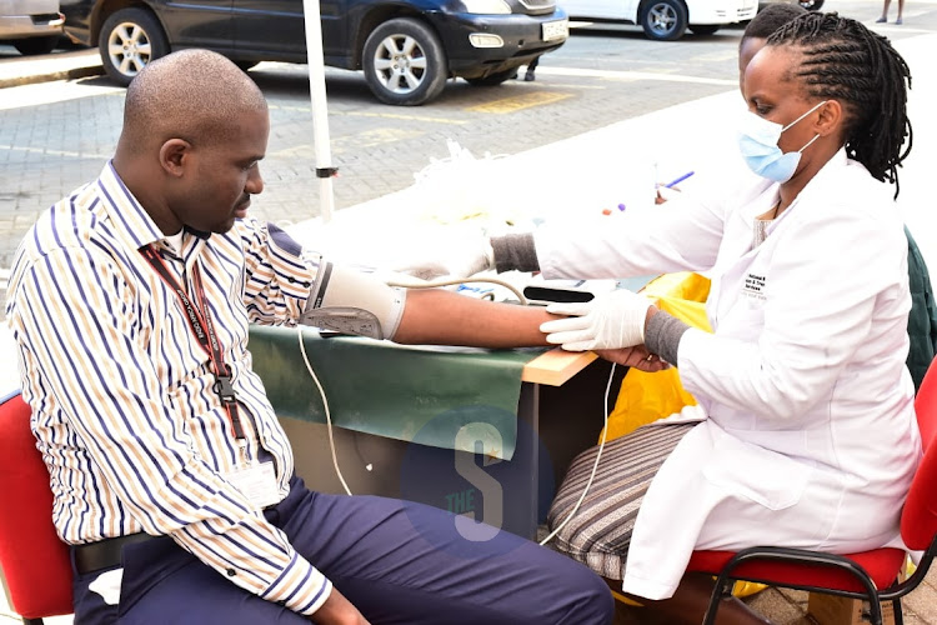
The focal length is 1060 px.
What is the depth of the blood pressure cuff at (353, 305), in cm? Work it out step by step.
Endpoints: (312, 289), (401, 316)
Real size ≈ 19.9 cm
Apparent size = √((401 - 312)² + (316 - 289)²) = 93 px
Distance = focal length × real size / apparent size = 1060 × 19.9 / 93 = 226.8 cm
